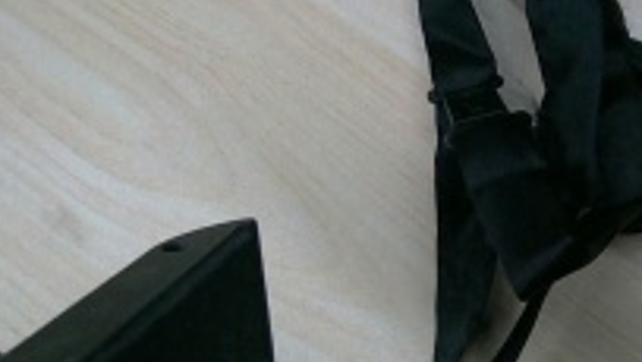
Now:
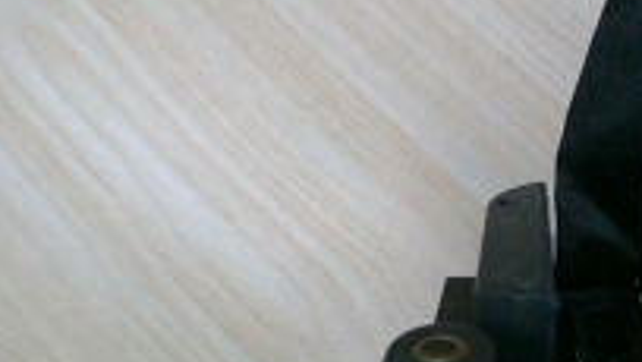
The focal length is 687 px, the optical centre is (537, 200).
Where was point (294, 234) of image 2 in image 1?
[130, 51]
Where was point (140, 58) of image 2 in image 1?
out of view
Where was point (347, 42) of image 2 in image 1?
out of view
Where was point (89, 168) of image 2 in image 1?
out of view
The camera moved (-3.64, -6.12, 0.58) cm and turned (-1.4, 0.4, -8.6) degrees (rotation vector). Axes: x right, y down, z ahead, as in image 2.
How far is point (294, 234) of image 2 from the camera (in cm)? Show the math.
Match in image 1: (130, 51)
Lens distortion: small
Without the rotation = (130, 51) rotated by (1.4, -0.4, 8.6) degrees = (149, -28)
Parallax in y = -28 - 234 = -262 px
Pixels from centre = -28 - 200 = -228 px
Depth = (focal length × move down - pixels from centre × move ahead) / parallax = (687 × (-6.12) - (-228) × 0.58) / (-262) = (-4204.44 - (-132.24)) / (-262) = -4072.2 / (-262) = 15.5 cm
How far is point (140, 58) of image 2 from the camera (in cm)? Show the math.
Match in image 1: out of view, so can't triangulate
Estimated depth ≈ 16.1 cm
